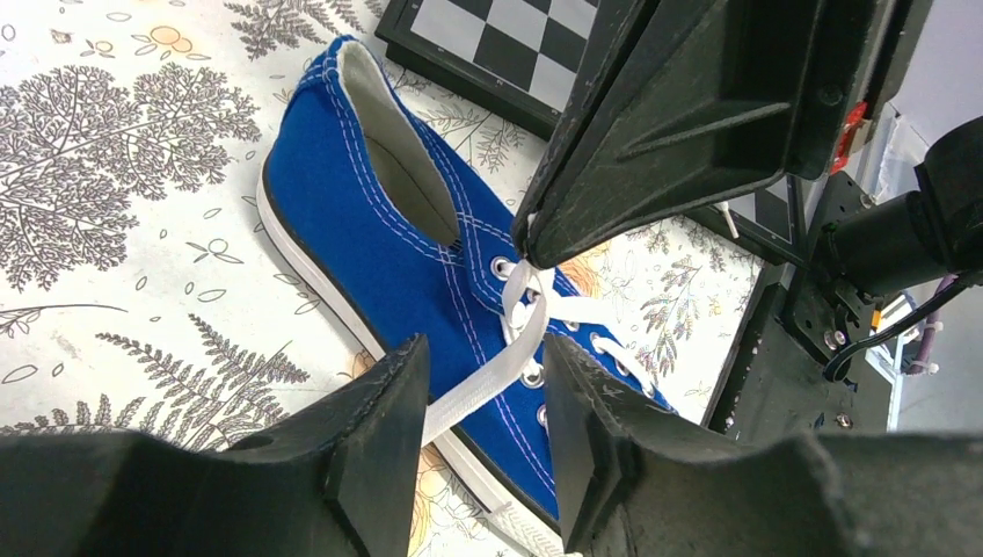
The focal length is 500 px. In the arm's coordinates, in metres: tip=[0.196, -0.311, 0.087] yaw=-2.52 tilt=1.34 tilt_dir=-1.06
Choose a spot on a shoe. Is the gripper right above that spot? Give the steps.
Shoe: pixel (387, 221)
Spot straight below the gripper: (443, 376)
Offset right in the image ~ -0.030 m
Offset up in the image ~ 0.045 m
Image right, in the arm's axes = (cos(yaw), sin(yaw)) = (cos(-2.52), sin(-2.52)) = (-0.813, -0.582)
Image up, in the arm's axes = (-sin(yaw), cos(yaw)) = (0.582, -0.813)
Move = offset right * image right + offset up * image up = -0.030 * (-0.813, -0.582) + 0.045 * (0.582, -0.813) = (0.051, -0.019) m
Goal = tip + move = (0.196, -0.311) + (0.051, -0.019) = (0.247, -0.330) m
Length of the move = sqrt(0.051**2 + (-0.019)**2) = 0.054 m
Lined up (within 0.02 m)? 0.054 >= 0.02, so no
